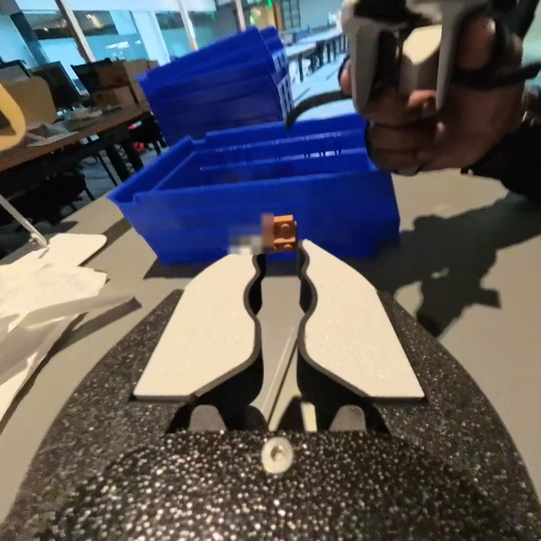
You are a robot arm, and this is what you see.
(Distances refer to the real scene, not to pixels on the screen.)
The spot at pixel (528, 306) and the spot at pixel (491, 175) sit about 11.7 cm from each other.
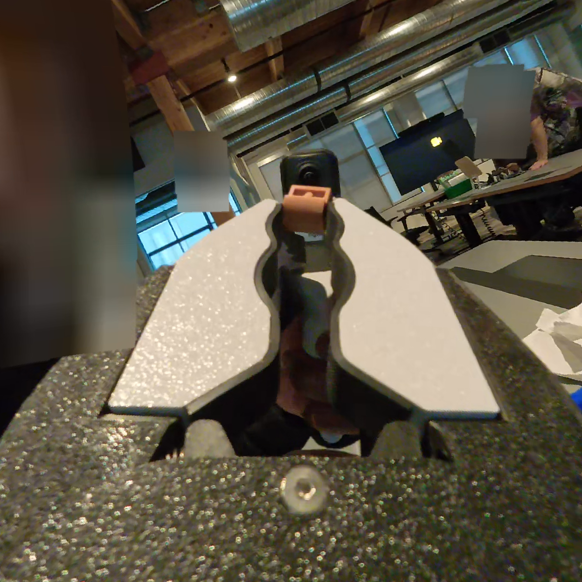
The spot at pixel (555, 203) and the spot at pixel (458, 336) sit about 332.8 cm from each other.
